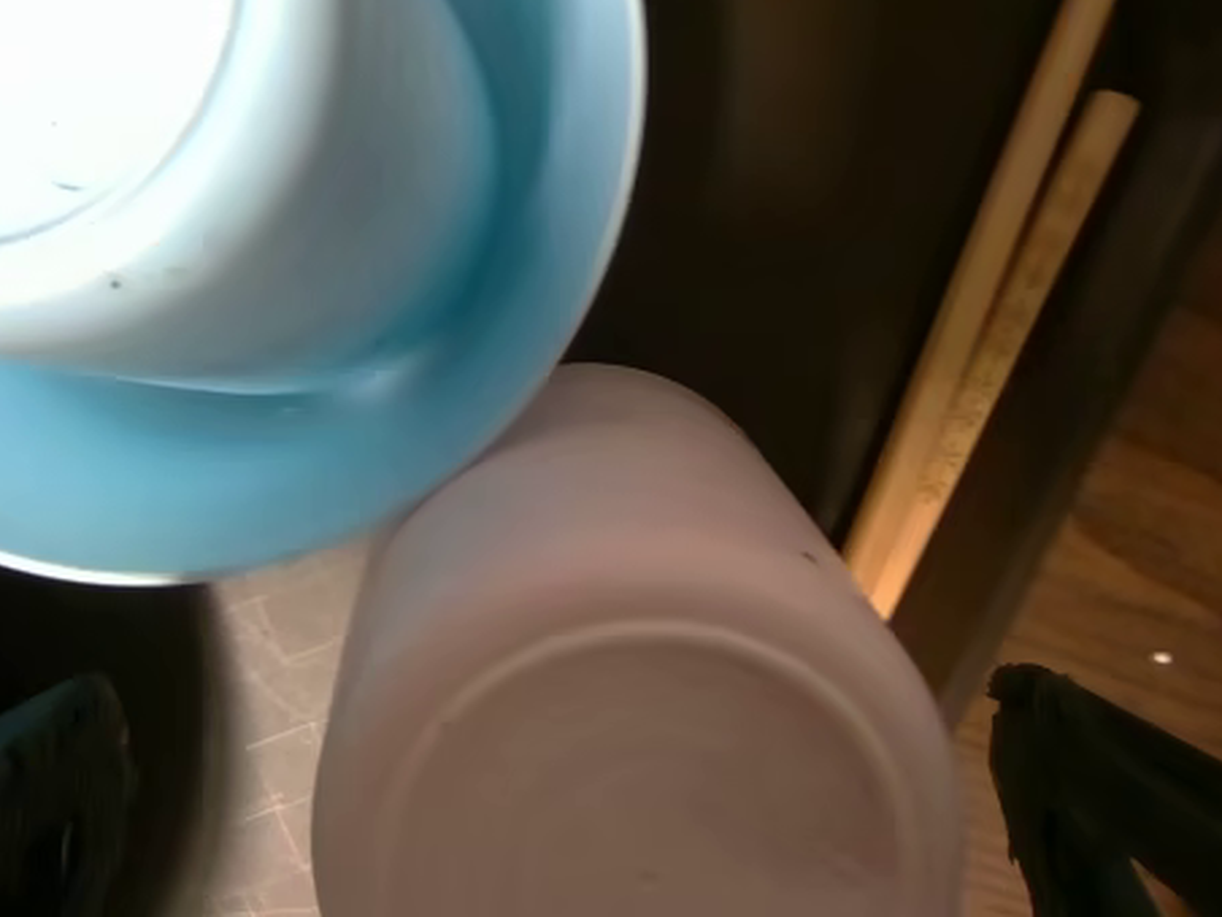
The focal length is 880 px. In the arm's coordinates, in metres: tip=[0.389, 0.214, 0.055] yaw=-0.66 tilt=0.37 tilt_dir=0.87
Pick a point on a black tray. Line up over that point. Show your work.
Black tray: at (839, 52)
Spot straight below the gripper: (538, 748)
Offset right in the picture ≈ 0.051 m
Offset up in the picture ≈ 0.096 m
Picture right, in the arm's axes = (cos(yaw), sin(yaw)) = (cos(-0.66), sin(-0.66)) = (0.790, -0.613)
Picture up, in the arm's axes = (-sin(yaw), cos(yaw)) = (0.613, 0.790)
Move = offset right × picture right + offset up × picture up = 0.051 × (0.790, -0.613) + 0.096 × (0.613, 0.790) = (0.099, 0.045) m
Target = tip + move = (0.389, 0.214) + (0.099, 0.045) = (0.488, 0.259) m
Length of the move = √(0.099² + 0.045²) = 0.109 m
Lined up already (within 0.02 m)? 0.109 ≥ 0.02, so no
